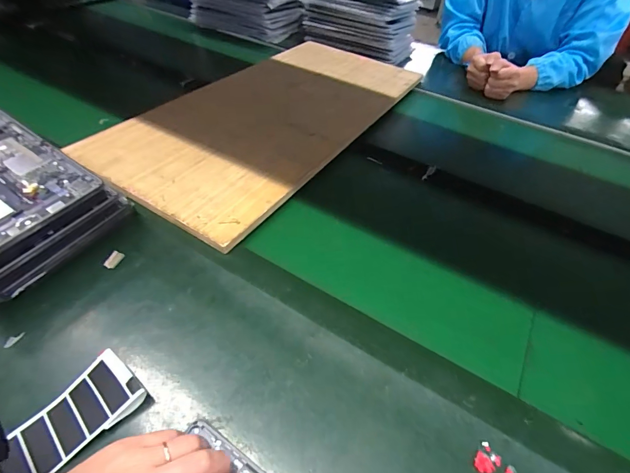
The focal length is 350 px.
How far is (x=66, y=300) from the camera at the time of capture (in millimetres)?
392

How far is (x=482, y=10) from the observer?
3.263ft

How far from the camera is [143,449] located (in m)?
0.245

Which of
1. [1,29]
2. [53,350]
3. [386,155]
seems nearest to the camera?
[53,350]

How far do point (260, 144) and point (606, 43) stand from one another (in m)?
0.947

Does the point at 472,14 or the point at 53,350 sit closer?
the point at 53,350

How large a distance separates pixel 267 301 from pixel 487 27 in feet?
3.583

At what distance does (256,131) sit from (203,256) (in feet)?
0.990

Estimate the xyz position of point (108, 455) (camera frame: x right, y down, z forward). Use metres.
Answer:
(-0.143, 0.151, 0.240)

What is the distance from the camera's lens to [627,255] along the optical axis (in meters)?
0.490

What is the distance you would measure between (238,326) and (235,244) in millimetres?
117

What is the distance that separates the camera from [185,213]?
46.6cm

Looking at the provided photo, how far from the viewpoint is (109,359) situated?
0.331 m

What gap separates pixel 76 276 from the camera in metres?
0.408

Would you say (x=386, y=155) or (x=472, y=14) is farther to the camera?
(x=472, y=14)

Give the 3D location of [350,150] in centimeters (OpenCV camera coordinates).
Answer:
(6.6, -16.1, 64.8)

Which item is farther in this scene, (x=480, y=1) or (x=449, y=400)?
(x=480, y=1)

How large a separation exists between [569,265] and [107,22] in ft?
4.498

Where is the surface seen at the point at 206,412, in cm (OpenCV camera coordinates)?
(-10.1, 16.3, 32.3)

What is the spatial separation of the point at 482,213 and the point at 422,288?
0.221 m

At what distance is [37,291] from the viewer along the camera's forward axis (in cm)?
38.6

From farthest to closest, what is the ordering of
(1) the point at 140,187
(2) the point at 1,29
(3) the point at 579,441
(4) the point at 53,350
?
(2) the point at 1,29
(1) the point at 140,187
(4) the point at 53,350
(3) the point at 579,441

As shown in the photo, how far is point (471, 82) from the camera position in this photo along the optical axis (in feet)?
2.806
